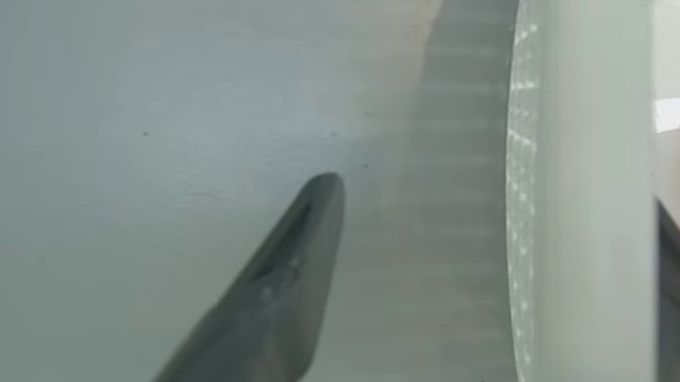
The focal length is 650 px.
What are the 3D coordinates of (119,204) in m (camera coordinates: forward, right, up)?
(0.200, -0.061, -0.004)

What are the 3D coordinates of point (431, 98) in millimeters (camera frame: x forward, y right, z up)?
(192, 28, 28)

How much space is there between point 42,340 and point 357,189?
100 mm

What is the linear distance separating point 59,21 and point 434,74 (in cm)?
10.7

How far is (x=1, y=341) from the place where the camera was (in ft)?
0.673

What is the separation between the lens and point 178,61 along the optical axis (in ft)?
0.643

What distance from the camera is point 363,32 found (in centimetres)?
19.2

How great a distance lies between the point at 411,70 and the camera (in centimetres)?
19.2

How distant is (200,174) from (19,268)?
0.057m

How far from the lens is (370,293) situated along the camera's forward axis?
0.198m

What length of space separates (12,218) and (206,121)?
60mm

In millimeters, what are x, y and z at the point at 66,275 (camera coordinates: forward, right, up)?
(202, -76, -24)

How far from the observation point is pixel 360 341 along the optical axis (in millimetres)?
199

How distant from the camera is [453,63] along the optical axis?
0.626ft

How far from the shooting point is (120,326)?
203mm

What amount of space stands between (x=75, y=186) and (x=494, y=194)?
12.1 centimetres

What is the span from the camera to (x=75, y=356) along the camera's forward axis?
20.4 centimetres

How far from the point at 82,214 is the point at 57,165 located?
1.5cm
